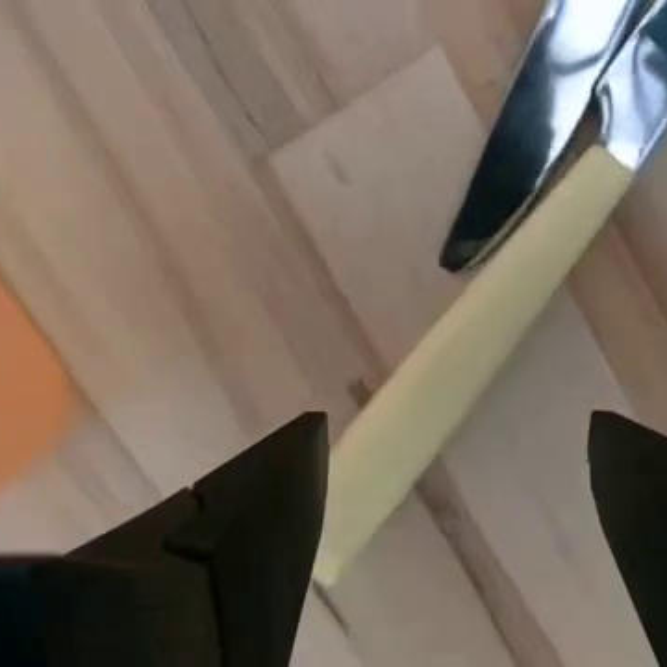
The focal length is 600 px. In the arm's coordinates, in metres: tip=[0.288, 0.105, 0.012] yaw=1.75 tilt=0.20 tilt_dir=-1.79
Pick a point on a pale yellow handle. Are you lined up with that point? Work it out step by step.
Pale yellow handle: pixel (399, 432)
Going straight down, the gripper lands at: (472, 404)
Error right in the image ≈ -0.015 m
Error up in the image ≈ -0.006 m
Image right, in the arm's axes = (cos(yaw), sin(yaw)) = (cos(1.75), sin(1.75)) = (-0.178, 0.984)
Image up, in the arm's axes = (-sin(yaw), cos(yaw)) = (-0.984, -0.178)
Move = error right × image right + error up × image up = -0.015 × (-0.178, 0.984) + (-0.006) × (-0.984, -0.178) = (0.009, -0.014) m
Goal = tip + move = (0.288, 0.105) + (0.009, -0.014) = (0.297, 0.091) m
Length of the move = √(0.009² + (-0.014)²) = 0.017 m
Lined up (within 0.02 m)? 0.017 < 0.02, so yes
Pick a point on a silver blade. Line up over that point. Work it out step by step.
Silver blade: pixel (547, 71)
Going straight down, the gripper lands at: (472, 404)
Error right in the image ≈ 0.012 m
Error up in the image ≈ 0.066 m
Image right, in the arm's axes = (cos(yaw), sin(yaw)) = (cos(1.75), sin(1.75)) = (-0.178, 0.984)
Image up, in the arm's axes = (-sin(yaw), cos(yaw)) = (-0.984, -0.178)
Move = error right × image right + error up × image up = 0.012 × (-0.178, 0.984) + 0.066 × (-0.984, -0.178) = (-0.067, 0.000) m
Goal = tip + move = (0.288, 0.105) + (-0.067, 0.000) = (0.221, 0.105) m
Length of the move = √((-0.067)² + 0.000²) = 0.067 m
Lined up before moving (within 0.02 m)? 0.067 ≥ 0.02, so no
